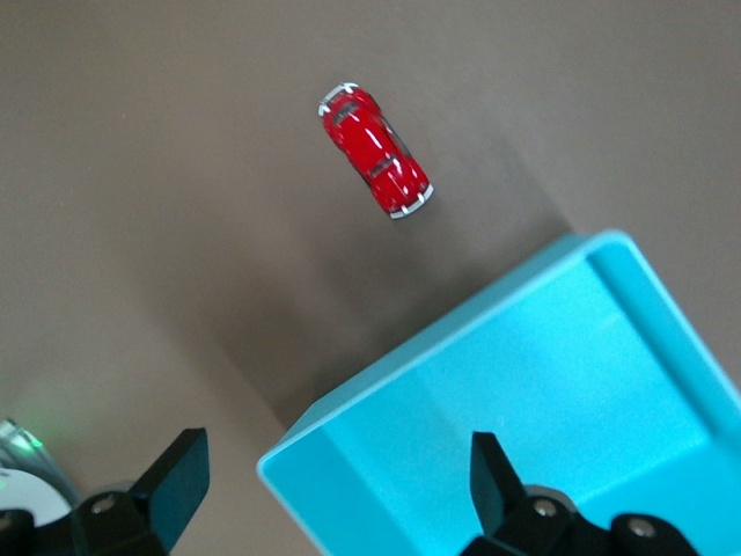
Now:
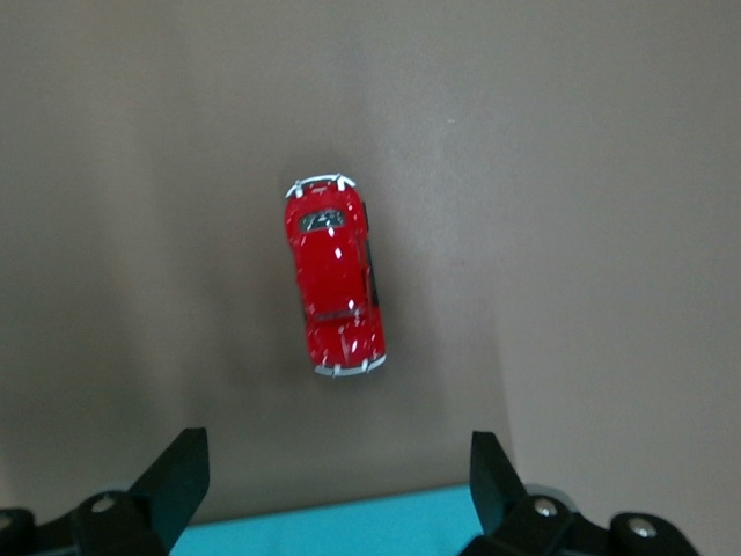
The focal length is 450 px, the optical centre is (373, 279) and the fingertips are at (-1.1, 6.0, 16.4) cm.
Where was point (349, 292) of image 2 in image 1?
[383, 149]
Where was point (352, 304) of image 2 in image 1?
[388, 155]
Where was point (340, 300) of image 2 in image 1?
[381, 157]
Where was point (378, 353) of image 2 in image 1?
[424, 184]
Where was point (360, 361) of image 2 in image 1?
[416, 196]
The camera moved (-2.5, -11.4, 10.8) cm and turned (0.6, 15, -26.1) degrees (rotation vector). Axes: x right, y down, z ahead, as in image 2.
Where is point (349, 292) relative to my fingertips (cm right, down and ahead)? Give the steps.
Match in image 1: (383, 149)
Lens distortion: small
Corrected for the turn = (383, 149) rotated by (-0.6, -15, 26.1) degrees = (324, 144)
Disparity in y = 144 - 292 = -148 px
Pixels from centre = 144 - 279 = -135 px
Depth = (focal length * move down - pixels from centre * move ahead) / disparity = (450 * (-11.4) - (-135) * 10.8) / (-148) = (-5130 - (-1458)) / (-148) = -3672 / (-148) = 24.8 cm
Right of the camera = (x - centre x) * depth / focal length = (349 - 373) * 24.8 / 450 = -1.3 cm
Down from the camera = (y - centre y) * depth / focal length = (292 - 279) * 24.8 / 450 = 0.7 cm
Offset = (right, down, depth) - fingertips = (-1.3, 0.7, 24.8) - (-1.1, 6.0, 16.4) = (-0.2, -5.3, 8.4) cm
Between the fingers? no
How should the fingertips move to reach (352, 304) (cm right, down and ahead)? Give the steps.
Match in image 1: (388, 155)
Lens distortion: small
Corrected for the turn = (388, 155) rotated by (-0.6, -15, 26.1) degrees = (326, 152)
Disparity in y = 152 - 304 = -152 px
Pixels from centre = 152 - 279 = -127 px
Depth = (focal length * move down - pixels from centre * move ahead) / disparity = (450 * (-11.4) - (-127) * 10.8) / (-152) = (-5130 - (-1371.6)) / (-152) = -3758.4 / (-152) = 24.7 cm
Right of the camera = (x - centre x) * depth / focal length = (352 - 373) * 24.7 / 450 = -1.2 cm
Down from the camera = (y - centre y) * depth / focal length = (304 - 279) * 24.7 / 450 = 1.4 cm
Offset = (right, down, depth) - fingertips = (-1.2, 1.4, 24.7) - (-1.1, 6.0, 16.4) = (-0.1, -4.6, 8.3) cm
Between the fingers? no
